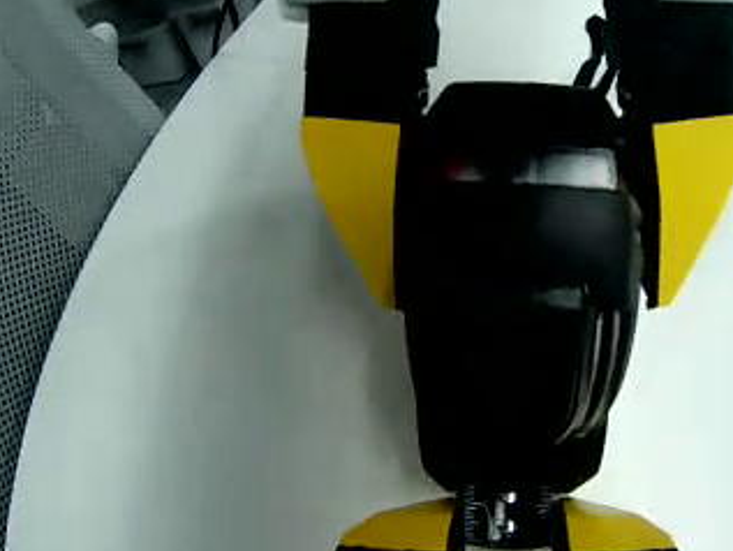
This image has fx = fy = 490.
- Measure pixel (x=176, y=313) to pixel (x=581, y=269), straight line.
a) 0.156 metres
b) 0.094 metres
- a) 0.156 metres
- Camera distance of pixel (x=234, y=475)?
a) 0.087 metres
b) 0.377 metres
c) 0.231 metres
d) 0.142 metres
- d) 0.142 metres
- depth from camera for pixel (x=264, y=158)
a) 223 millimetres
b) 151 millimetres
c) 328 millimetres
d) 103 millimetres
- a) 223 millimetres
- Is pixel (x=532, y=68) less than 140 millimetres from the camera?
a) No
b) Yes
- a) No
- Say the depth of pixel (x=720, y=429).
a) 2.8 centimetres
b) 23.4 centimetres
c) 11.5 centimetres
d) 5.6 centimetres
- c) 11.5 centimetres
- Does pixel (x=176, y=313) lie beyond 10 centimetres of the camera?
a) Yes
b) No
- a) Yes
